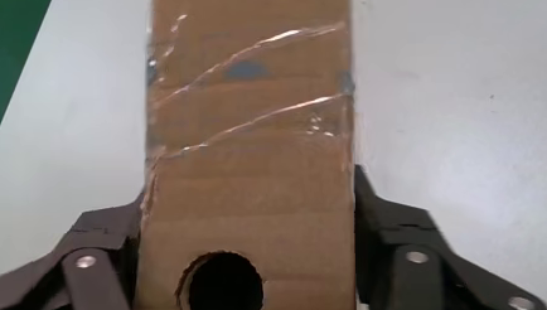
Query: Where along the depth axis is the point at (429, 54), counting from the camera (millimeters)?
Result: The point at (429, 54) sits about 375 mm away.
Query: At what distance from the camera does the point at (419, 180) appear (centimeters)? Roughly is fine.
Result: I'd say 37 cm.
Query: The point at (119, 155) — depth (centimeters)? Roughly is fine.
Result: Its depth is about 39 cm.
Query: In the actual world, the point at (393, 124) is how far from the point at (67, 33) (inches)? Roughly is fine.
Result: approx 10 in
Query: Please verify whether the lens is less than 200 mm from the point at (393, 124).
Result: nope
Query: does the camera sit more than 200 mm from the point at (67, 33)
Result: yep
